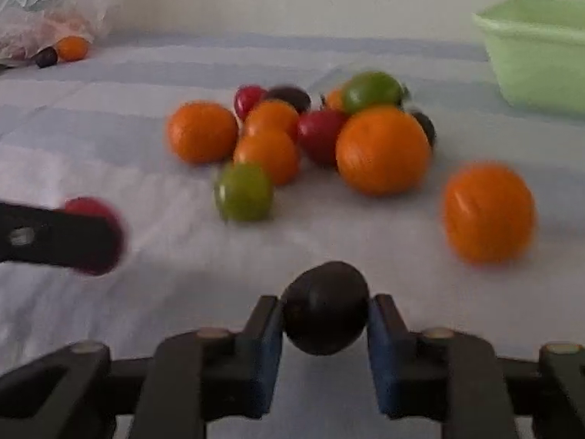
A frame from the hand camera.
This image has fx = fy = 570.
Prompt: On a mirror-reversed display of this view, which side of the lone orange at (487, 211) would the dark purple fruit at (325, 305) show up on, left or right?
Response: right

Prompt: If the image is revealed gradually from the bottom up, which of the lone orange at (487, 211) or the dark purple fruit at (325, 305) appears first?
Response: the dark purple fruit

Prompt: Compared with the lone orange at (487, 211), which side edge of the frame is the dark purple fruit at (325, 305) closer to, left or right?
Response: left

